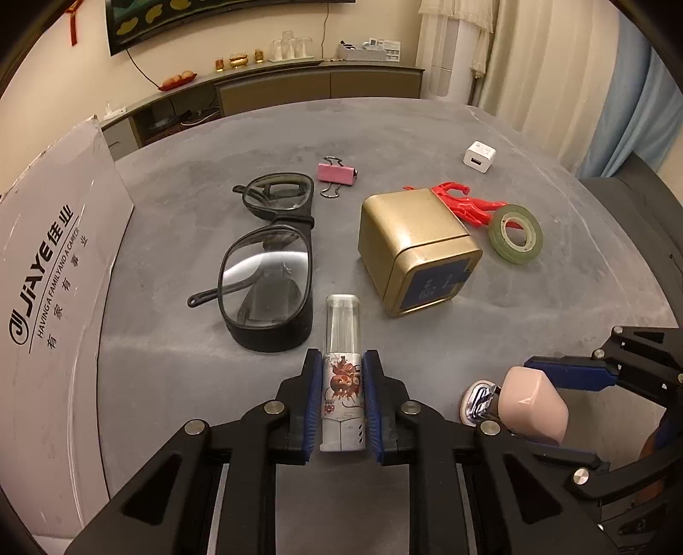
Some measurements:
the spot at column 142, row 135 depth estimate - 92.5 cm
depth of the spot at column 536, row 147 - 35.5 cm
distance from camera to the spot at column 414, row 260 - 10.7 cm
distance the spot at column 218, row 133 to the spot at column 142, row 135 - 123.5 cm
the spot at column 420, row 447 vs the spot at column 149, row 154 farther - The spot at column 149, row 154
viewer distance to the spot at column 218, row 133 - 30.9 cm
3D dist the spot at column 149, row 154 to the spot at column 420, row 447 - 48.8 cm
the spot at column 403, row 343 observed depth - 13.6 cm
